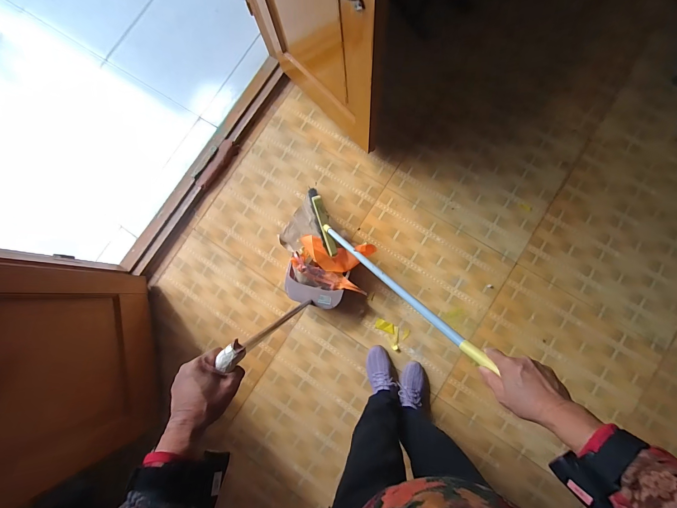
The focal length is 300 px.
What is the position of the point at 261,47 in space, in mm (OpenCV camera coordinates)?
(-371, -993, 1438)

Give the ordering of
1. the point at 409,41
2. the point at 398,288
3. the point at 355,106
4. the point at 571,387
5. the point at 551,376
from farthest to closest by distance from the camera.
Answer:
the point at 409,41 → the point at 571,387 → the point at 355,106 → the point at 398,288 → the point at 551,376

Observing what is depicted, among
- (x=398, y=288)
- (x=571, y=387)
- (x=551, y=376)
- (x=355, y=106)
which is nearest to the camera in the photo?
(x=551, y=376)

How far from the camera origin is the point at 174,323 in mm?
1330

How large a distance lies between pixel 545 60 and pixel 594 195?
676 millimetres

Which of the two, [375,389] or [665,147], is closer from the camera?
[375,389]

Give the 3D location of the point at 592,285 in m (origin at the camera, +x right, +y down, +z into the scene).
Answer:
(1.022, 0.129, 1.205)

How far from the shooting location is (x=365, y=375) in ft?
3.950

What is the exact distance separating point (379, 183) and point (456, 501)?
1.133 m

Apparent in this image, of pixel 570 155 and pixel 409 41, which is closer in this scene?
pixel 570 155

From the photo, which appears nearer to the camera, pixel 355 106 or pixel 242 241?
pixel 355 106

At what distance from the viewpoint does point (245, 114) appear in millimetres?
1418

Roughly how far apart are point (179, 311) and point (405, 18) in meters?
1.741

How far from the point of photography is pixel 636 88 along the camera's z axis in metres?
1.305

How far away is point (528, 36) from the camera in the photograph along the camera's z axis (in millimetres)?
1448

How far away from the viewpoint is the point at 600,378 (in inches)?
45.88

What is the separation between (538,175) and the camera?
1265 millimetres

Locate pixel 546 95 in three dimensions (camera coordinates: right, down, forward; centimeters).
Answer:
(91.9, -70.1, 132.3)

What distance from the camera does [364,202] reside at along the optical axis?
131.4 centimetres

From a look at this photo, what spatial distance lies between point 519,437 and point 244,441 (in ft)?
3.542

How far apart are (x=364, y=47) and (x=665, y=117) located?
1.401 metres

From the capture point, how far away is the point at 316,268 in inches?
45.20

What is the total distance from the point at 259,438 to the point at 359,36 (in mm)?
1443
